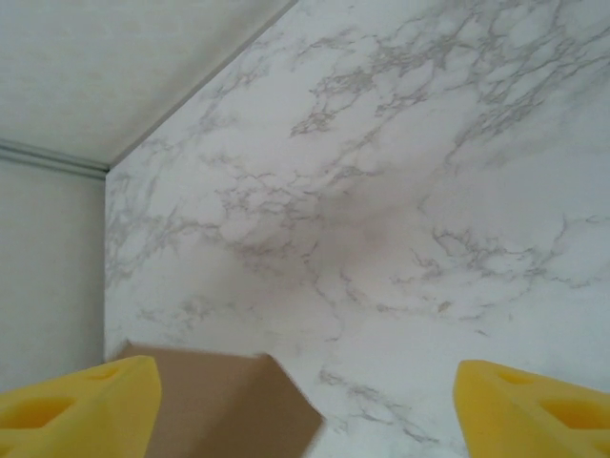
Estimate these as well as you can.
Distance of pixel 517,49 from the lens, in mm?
288 mm.
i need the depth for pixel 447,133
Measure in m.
Roughly 0.318 m.
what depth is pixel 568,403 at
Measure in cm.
It's roughly 7.0 cm from the lens.
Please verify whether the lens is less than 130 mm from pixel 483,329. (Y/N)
N
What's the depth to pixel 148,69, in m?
0.587 m, roughly.
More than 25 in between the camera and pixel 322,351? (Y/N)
N
